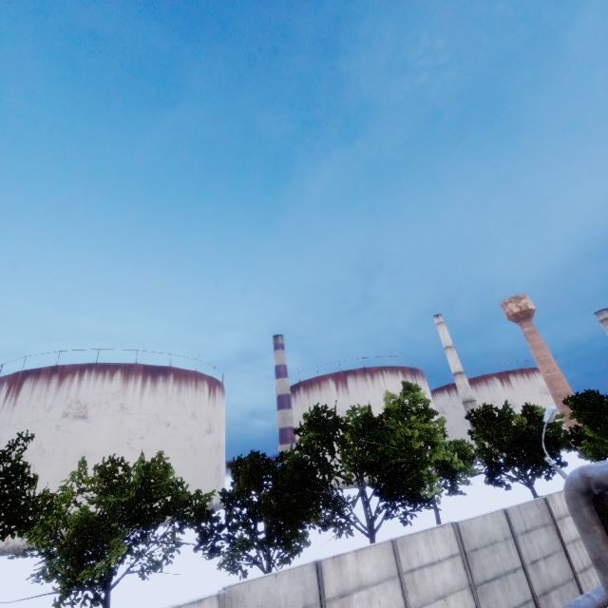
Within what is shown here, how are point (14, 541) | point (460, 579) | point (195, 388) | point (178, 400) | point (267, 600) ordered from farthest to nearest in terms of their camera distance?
point (195, 388), point (178, 400), point (14, 541), point (460, 579), point (267, 600)

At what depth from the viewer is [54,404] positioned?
2309 inches

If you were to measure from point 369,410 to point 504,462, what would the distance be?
13.6 meters

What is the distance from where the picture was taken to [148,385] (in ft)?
217

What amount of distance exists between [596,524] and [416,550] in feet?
17.5

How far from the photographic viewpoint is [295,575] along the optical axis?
8.78 metres

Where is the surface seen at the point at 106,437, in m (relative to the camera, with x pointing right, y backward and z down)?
(-37.81, -58.31, 25.60)

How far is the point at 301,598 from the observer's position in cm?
857

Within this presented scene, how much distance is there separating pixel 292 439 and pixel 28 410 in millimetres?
52204

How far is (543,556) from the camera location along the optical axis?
12.4 meters

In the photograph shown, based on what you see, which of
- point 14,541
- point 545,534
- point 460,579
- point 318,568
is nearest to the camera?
point 318,568

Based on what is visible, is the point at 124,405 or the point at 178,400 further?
the point at 178,400

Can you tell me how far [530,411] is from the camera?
21922 mm

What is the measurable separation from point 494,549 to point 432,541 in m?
2.89

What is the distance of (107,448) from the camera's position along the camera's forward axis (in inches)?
2266

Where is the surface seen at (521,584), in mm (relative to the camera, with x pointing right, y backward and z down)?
(8178, -11453, 10576)

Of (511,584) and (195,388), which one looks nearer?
(511,584)

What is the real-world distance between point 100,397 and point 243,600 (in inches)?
2628

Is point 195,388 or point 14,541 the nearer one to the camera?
point 14,541

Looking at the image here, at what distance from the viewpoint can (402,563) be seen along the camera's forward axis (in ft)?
33.2

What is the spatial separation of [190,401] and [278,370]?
22.0m

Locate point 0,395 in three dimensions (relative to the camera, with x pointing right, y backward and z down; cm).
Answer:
(-6119, -6128, 1848)

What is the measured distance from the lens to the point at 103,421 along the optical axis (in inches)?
2334
